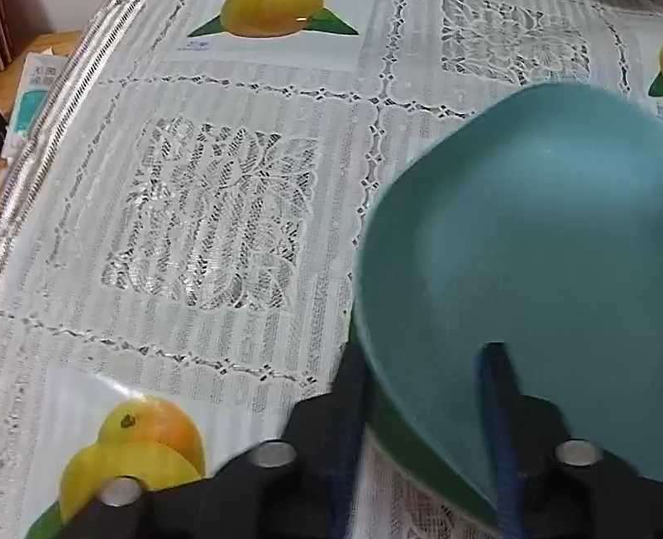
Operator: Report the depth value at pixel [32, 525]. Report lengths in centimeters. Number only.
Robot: 14.2
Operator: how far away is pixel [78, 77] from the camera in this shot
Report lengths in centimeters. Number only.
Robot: 22.8
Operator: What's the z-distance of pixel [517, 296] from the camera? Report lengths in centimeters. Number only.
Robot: 14.8
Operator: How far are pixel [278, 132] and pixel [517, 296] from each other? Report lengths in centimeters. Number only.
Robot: 11.8
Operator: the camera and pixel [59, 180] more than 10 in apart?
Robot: no
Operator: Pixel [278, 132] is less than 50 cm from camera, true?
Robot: yes
